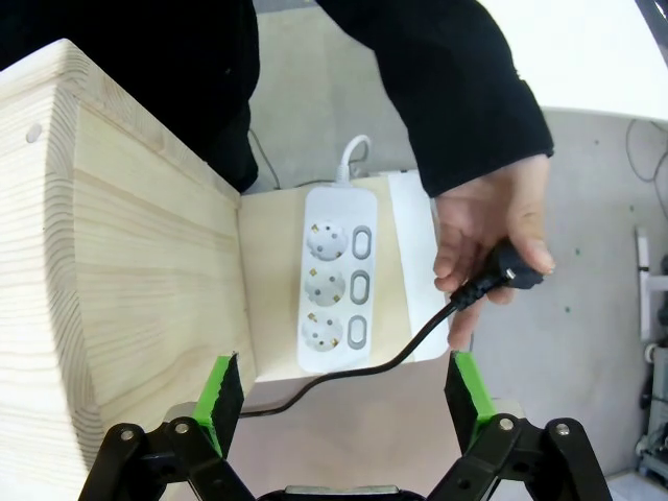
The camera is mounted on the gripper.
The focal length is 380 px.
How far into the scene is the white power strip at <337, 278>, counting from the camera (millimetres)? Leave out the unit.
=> 350
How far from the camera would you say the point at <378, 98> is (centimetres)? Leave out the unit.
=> 138.1
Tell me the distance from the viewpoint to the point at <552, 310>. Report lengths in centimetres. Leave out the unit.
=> 134.1
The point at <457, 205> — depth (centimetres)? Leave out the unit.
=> 26.3
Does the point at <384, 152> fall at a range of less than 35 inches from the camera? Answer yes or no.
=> No
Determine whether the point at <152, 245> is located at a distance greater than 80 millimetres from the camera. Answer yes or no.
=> Yes
